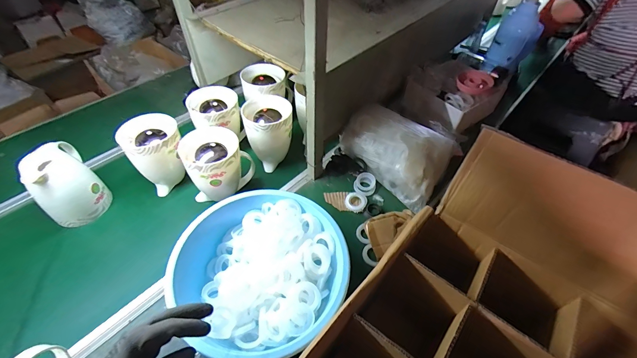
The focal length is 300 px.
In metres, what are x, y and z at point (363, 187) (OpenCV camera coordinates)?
(0.141, 0.026, 0.935)

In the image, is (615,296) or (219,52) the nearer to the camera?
(615,296)

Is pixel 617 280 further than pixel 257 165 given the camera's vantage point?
No

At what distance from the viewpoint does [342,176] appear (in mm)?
960

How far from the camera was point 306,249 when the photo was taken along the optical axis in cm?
66.2

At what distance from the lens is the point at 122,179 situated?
942 millimetres

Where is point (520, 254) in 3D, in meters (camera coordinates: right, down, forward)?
(0.352, 0.131, 0.519)

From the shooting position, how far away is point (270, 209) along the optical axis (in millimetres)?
731

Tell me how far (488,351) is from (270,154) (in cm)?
72.6

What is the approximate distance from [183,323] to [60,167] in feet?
2.105

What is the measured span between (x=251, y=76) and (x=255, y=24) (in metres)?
0.182

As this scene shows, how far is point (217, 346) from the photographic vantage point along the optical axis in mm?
530

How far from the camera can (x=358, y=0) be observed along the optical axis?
1052 mm

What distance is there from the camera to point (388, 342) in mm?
410

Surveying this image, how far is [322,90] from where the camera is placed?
0.749 m

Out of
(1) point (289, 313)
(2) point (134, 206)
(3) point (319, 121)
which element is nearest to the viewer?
(1) point (289, 313)

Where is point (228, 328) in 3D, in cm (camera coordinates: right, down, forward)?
(-18.0, 29.8, 59.5)

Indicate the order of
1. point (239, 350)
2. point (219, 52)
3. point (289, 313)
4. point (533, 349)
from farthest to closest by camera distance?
point (219, 52), point (289, 313), point (239, 350), point (533, 349)

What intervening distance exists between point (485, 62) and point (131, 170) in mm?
1395

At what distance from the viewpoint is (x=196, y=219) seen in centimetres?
68.4

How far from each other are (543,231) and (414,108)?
75.9cm

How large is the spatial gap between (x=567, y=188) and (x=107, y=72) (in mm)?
2046

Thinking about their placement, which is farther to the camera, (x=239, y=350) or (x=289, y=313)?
(x=289, y=313)
